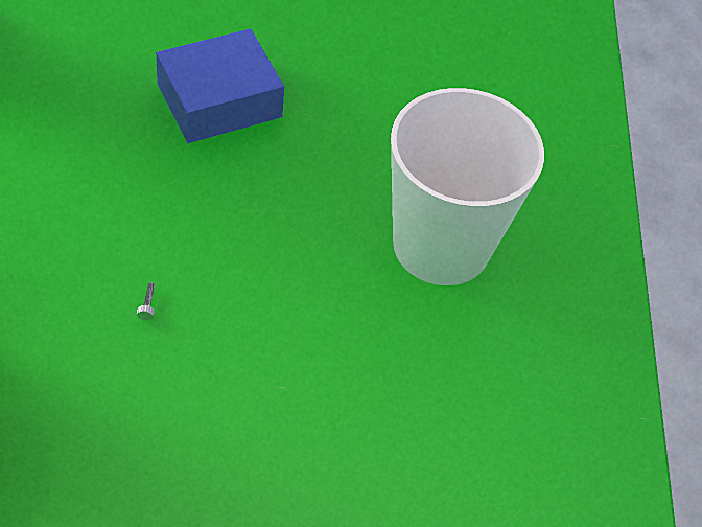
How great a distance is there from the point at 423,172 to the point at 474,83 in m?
0.127

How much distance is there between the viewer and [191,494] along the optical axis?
64.4 cm

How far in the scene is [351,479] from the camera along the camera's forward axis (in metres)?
0.657

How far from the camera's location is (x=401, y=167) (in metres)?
0.665

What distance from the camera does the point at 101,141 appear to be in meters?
0.777

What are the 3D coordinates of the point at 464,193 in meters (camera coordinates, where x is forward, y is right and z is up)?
(0.756, 0.070, 0.043)

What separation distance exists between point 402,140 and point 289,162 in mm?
107

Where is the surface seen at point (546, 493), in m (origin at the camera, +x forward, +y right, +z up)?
(0.664, 0.107, -0.125)

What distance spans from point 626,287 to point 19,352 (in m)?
0.362

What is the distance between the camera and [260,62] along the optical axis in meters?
0.789

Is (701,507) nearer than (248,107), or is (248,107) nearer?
(248,107)

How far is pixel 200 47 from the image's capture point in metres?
0.791

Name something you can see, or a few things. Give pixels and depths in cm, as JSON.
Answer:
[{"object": "bolt", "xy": [146, 308], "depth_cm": 69.7}, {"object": "cup", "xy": [459, 165], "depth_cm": 74.2}, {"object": "box", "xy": [219, 85], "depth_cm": 77.4}]

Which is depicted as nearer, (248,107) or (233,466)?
(233,466)

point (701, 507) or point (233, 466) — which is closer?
point (233, 466)

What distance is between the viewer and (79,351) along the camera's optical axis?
68.7 cm

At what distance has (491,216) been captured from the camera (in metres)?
0.668

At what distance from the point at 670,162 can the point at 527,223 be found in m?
1.150
